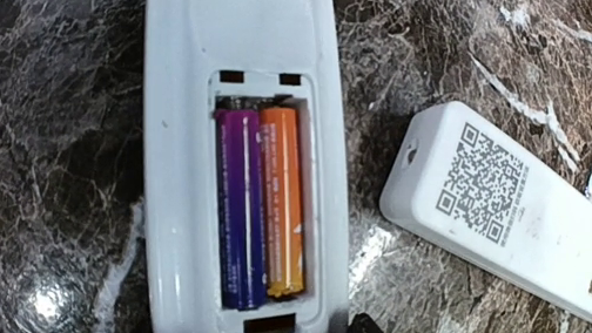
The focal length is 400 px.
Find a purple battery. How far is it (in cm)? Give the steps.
Position in the image: (239, 154)
Edge pixels: (237, 111), (244, 309)
Apparent size = √((244 − 237)² + (309 − 111)²) = 198 px
Physical size ≈ 4.2 cm
Depth = focal length × physical size / apparent size = 400 × 4.2 / 198 = 8.5 cm
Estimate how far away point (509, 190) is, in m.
0.095
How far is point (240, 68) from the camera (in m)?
0.087
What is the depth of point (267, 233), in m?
0.085
